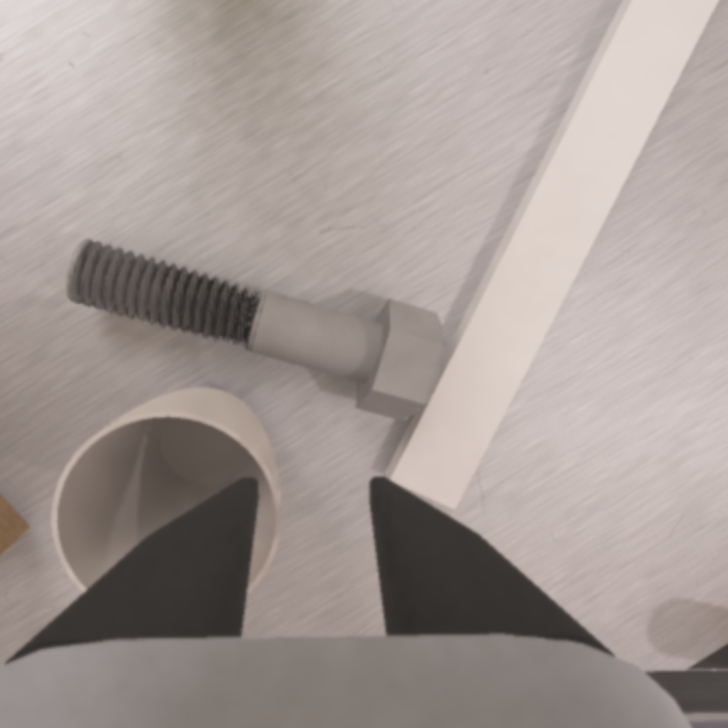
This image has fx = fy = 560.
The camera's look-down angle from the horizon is 79°.
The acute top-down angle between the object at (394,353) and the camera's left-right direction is 17°.
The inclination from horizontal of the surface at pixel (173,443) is 0°.
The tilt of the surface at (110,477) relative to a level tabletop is 85°.
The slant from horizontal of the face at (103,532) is 87°.
